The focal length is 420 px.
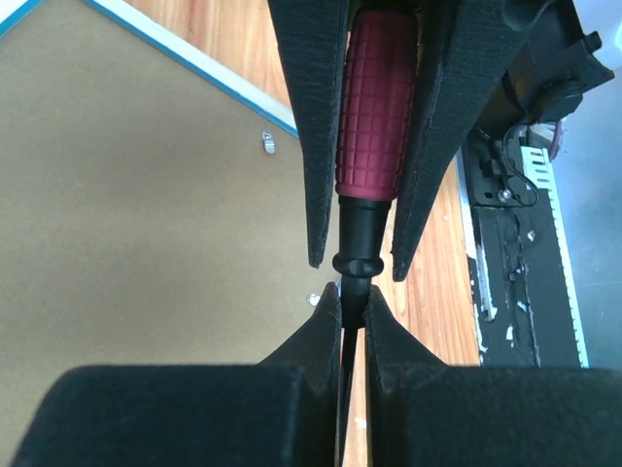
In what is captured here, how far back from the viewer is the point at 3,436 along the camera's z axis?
27.1cm

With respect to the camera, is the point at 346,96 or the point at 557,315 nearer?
the point at 346,96

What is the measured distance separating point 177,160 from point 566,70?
307 mm

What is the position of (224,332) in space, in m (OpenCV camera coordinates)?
(-0.063, 0.072, 0.316)

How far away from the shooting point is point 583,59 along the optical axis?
28.7 centimetres

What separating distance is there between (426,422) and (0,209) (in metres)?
0.346

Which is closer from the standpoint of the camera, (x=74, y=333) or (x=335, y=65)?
(x=335, y=65)

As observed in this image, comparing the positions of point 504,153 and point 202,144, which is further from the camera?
point 504,153

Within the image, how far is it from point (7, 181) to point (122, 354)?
0.141 meters

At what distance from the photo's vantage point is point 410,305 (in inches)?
14.41

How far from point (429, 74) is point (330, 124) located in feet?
0.087

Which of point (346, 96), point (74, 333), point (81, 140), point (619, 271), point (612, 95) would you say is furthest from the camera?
point (612, 95)

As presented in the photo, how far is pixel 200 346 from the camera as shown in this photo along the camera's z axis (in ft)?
1.016

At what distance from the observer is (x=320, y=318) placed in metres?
0.108

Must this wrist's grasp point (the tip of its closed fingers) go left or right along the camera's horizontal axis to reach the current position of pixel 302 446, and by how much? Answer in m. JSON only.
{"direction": "left", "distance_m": 0.017}

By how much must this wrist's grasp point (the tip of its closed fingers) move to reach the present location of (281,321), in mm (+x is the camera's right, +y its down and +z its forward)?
(-38, 48, 180)

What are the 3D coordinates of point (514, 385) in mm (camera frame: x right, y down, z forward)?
(16, 12, 32)

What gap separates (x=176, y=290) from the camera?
1.034 ft

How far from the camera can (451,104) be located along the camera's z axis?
91mm

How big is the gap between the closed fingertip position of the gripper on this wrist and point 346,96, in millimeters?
66

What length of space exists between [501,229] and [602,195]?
0.162 metres

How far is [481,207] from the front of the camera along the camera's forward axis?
411 mm

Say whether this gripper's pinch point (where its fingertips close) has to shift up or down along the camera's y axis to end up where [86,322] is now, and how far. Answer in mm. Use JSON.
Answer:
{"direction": "down", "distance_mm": 39}

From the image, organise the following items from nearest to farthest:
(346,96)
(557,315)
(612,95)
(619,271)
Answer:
(346,96)
(557,315)
(619,271)
(612,95)

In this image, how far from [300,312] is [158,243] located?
0.385ft

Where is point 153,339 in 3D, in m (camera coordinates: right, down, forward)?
(-0.109, 0.073, 0.303)

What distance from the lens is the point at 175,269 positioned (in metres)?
0.319
